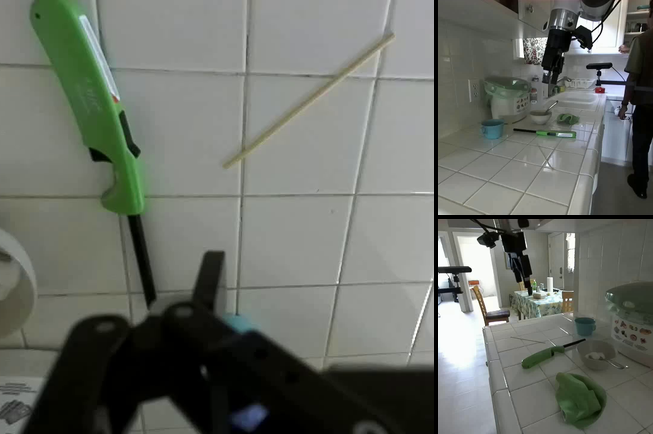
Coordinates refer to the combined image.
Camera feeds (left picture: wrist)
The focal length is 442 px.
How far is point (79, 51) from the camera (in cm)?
31.5
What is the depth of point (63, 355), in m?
0.098
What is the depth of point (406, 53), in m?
0.373
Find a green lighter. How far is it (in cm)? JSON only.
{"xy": [98, 114], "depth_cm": 34.2}
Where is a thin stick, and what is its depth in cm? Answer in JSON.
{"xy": [308, 102], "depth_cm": 38.2}
